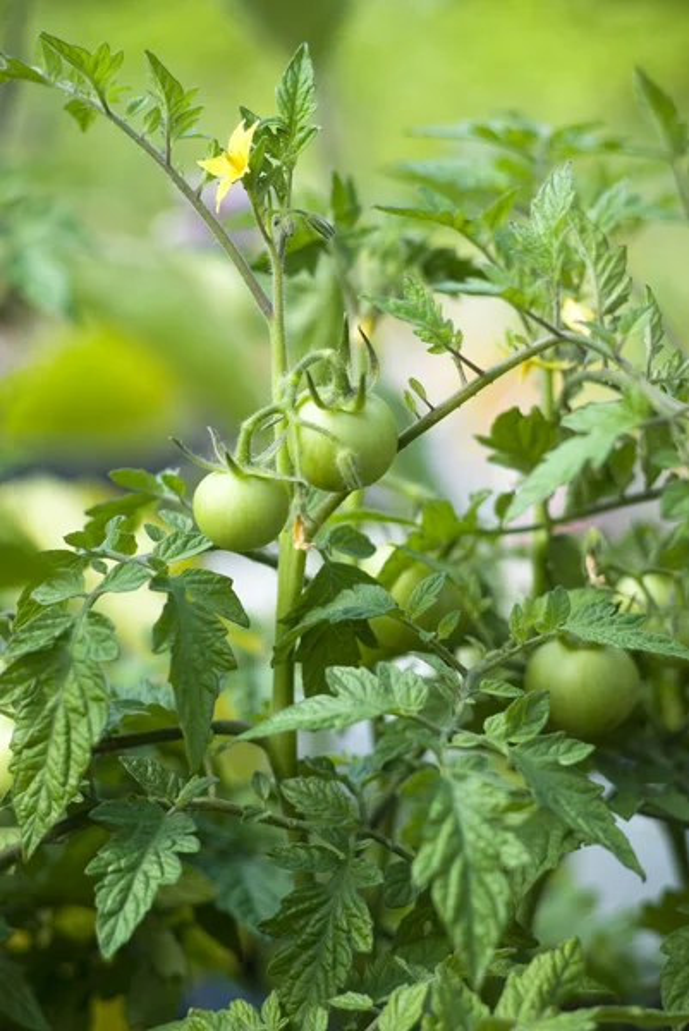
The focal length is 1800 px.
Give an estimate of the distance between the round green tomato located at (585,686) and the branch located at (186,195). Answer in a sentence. Measured in 3D, the distance from the round green tomato located at (585,686) to the branch located at (186,195) is 27.3 centimeters.
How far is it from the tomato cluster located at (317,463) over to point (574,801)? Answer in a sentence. In the real scene, the tomato cluster located at (317,463) and point (574,801) are separated by 16.8 centimeters, point to point.
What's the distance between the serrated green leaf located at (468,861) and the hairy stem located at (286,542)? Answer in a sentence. The vector from the serrated green leaf located at (468,861) to the hairy stem located at (286,542) has a length of 20.6 centimeters.
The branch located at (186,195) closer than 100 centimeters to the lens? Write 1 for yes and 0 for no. 1
